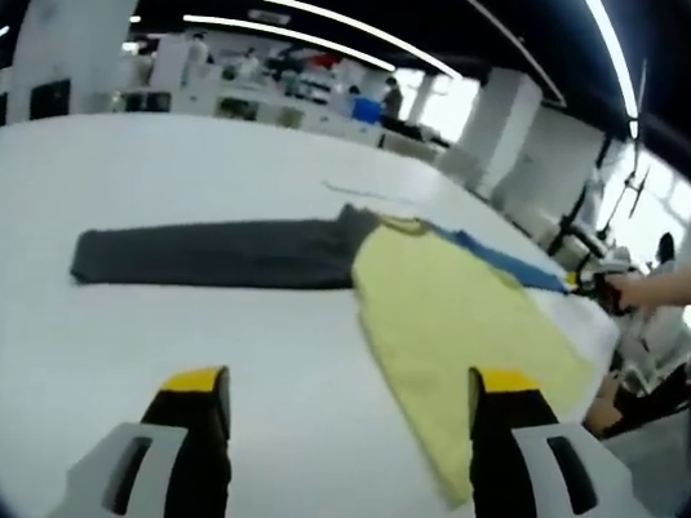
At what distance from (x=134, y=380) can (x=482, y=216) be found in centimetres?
91.6

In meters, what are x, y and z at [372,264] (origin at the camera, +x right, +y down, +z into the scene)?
(0.034, 0.006, 0.342)

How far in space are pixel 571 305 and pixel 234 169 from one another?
0.793 metres

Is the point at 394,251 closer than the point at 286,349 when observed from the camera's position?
No

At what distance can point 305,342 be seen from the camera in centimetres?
21.7

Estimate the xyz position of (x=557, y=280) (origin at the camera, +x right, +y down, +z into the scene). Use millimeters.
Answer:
(560, 61, 567)

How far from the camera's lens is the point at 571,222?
2.569ft

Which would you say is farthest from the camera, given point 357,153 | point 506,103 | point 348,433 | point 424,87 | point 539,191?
point 424,87

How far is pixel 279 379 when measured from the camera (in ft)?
0.595

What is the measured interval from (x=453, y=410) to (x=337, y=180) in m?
0.509

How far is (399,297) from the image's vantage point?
306 millimetres

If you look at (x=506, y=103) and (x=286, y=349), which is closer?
(x=286, y=349)

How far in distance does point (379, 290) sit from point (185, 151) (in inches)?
19.58

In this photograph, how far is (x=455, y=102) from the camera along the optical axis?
464.0 centimetres

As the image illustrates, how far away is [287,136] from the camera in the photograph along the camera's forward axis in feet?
2.795

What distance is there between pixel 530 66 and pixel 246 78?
5299 millimetres

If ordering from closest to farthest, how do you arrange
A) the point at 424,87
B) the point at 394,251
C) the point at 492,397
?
the point at 492,397 < the point at 394,251 < the point at 424,87

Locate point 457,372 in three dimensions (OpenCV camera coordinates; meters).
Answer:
(0.109, 0.111, 0.235)

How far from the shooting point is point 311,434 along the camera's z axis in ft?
0.502

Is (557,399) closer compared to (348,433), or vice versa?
(348,433)

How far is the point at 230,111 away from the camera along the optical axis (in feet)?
12.816

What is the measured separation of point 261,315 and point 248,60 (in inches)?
241.87

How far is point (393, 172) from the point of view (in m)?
0.853
